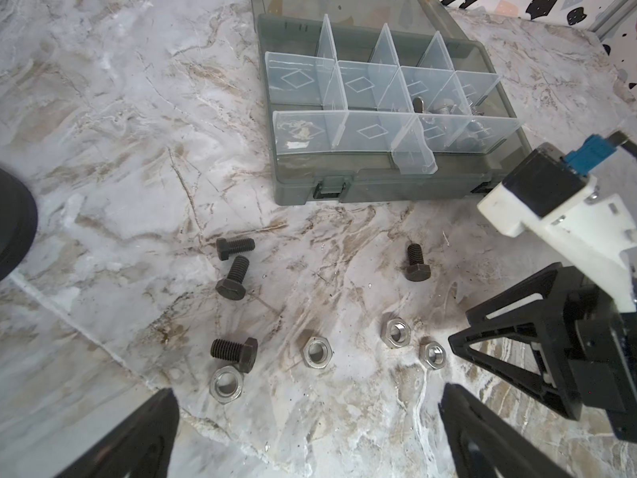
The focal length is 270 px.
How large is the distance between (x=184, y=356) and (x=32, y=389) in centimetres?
9.9

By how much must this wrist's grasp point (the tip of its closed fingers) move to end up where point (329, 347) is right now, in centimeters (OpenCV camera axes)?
(1.2, 3.3, 13.1)

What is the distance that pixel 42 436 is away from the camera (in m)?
0.172

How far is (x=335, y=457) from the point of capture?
20.7cm

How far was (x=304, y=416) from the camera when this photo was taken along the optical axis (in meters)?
0.212

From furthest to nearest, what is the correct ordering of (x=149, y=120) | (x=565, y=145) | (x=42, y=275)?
(x=565, y=145)
(x=149, y=120)
(x=42, y=275)

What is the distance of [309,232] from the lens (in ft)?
0.885

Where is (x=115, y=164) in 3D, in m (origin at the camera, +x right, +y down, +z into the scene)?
(-0.190, -0.065, 0.248)

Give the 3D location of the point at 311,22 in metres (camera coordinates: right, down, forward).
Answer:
(-0.008, -0.226, 0.308)

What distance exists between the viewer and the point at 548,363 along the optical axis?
0.535 feet

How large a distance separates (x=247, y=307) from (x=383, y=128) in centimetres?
21.7

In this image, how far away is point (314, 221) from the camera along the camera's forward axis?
0.275 meters

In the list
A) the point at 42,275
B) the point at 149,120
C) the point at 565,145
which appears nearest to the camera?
the point at 42,275

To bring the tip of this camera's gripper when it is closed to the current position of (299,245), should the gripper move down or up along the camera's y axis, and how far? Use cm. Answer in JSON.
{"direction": "up", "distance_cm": 4.6}

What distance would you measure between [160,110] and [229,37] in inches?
5.33

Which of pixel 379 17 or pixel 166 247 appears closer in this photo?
pixel 166 247

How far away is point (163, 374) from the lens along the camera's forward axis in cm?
20.0

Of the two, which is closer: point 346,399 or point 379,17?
point 346,399

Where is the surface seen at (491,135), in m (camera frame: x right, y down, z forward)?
(0.205, -0.115, 0.329)

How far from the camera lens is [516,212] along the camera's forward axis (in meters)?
0.167

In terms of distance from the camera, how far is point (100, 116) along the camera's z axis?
26.2cm

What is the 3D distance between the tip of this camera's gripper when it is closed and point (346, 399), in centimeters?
15.2

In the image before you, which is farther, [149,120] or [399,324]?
[149,120]

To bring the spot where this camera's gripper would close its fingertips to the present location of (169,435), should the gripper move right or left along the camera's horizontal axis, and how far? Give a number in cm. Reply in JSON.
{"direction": "left", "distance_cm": 4.7}

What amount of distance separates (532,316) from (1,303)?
36.7 cm

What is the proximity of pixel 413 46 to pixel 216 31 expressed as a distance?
248 mm

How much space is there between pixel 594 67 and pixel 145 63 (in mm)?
739
